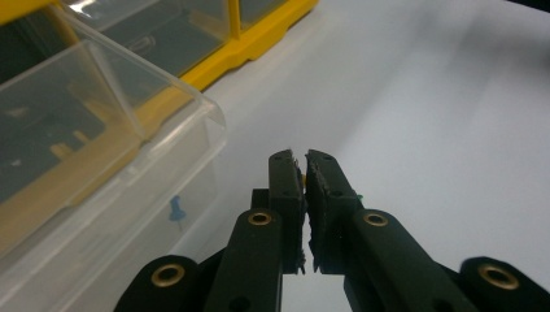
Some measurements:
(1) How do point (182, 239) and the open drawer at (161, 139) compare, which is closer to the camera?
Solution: The open drawer at (161, 139)
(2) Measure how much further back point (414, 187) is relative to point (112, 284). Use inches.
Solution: 3.4 inches
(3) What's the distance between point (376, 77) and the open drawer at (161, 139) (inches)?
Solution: 9.3 inches
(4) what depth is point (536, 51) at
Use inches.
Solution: 11.9 inches
